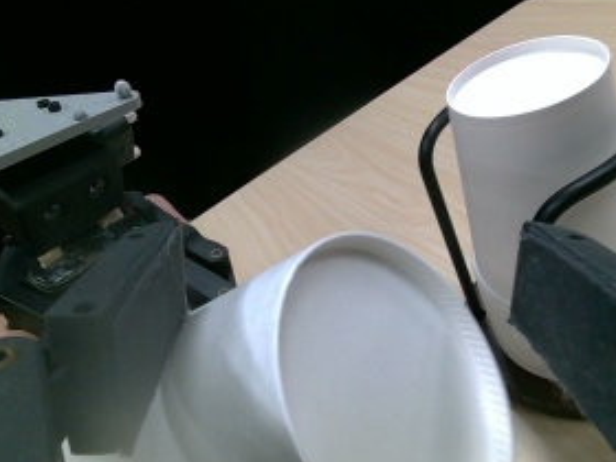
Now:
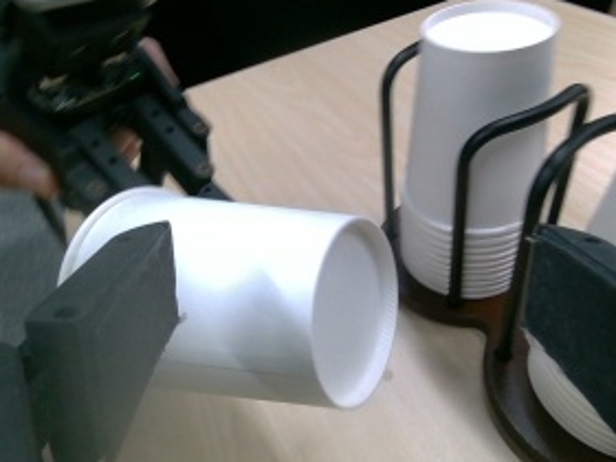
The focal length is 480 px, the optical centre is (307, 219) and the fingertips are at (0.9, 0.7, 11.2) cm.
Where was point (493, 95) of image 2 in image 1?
[555, 155]
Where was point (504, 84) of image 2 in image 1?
[564, 140]
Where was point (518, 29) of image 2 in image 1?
[562, 69]
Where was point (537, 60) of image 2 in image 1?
[598, 103]
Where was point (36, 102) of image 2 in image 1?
[36, 283]
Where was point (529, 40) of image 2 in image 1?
[580, 84]
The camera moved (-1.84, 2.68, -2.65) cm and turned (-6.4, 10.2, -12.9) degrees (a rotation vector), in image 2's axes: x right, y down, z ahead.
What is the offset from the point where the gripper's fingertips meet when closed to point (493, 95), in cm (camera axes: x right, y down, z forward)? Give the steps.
Match in image 1: (555, 155)
Lens distortion: small
Corrected for the turn = (555, 155) rotated by (6.4, -10.2, 12.9) degrees = (471, 151)
Shift in y = 151 - 95 = 56 px
Pixels from centre = 151 - 219 = -68 px
Depth = (focal length * move down - pixels from centre * move ahead) / shift = (480 * 2.68 - (-68) * (-2.65)) / 56 = (1286.4 - 180.2) / 56 = 1106.2 / 56 = 19.8 cm
Right of the camera = (x - centre x) * depth / focal length = (493 - 307) * 19.8 / 480 = 7.7 cm
Down from the camera = (y - centre y) * depth / focal length = (95 - 219) * 19.8 / 480 = -5.1 cm
From the fingertips = (right, down, depth) - fingertips = (7.7, -5.1, 19.8) - (0.9, 0.7, 11.2) = (6.8, -5.8, 8.6) cm
Would closing now pinch that exact spot? no
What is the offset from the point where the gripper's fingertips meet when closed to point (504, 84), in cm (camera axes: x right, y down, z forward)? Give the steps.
Match in image 1: (564, 140)
Lens distortion: small
Corrected for the turn = (564, 140) rotated by (6.4, -10.2, 12.9) degrees = (482, 140)
Shift in y = 140 - 84 = 56 px
Pixels from centre = 140 - 219 = -79 px
Depth = (focal length * move down - pixels from centre * move ahead) / shift = (480 * 2.68 - (-79) * (-2.65)) / 56 = (1286.4 - 209.35) / 56 = 1077.05 / 56 = 19.2 cm
Right of the camera = (x - centre x) * depth / focal length = (504 - 307) * 19.2 / 480 = 7.9 cm
Down from the camera = (y - centre y) * depth / focal length = (84 - 219) * 19.2 / 480 = -5.4 cm
From the fingertips = (right, down, depth) - fingertips = (7.9, -5.4, 19.2) - (0.9, 0.7, 11.2) = (7.0, -6.1, 8.0) cm
Would closing now pinch that exact spot? no
